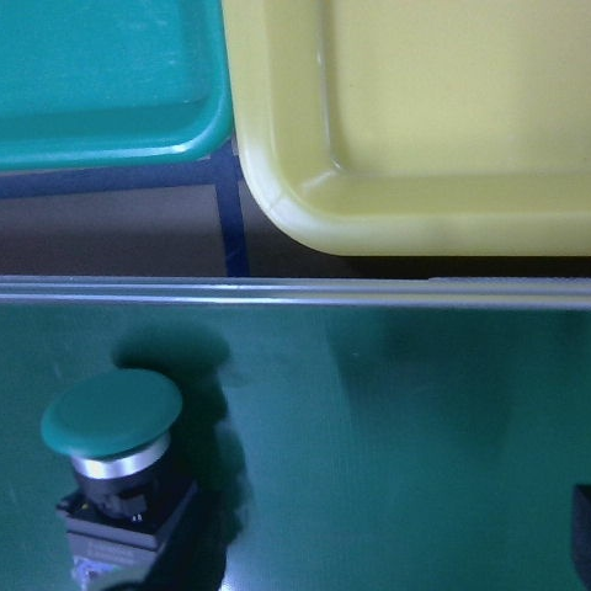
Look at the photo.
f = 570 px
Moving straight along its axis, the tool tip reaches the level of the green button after 0.016 m.
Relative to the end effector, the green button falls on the left.
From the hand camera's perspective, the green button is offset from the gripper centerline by 0.020 m up.
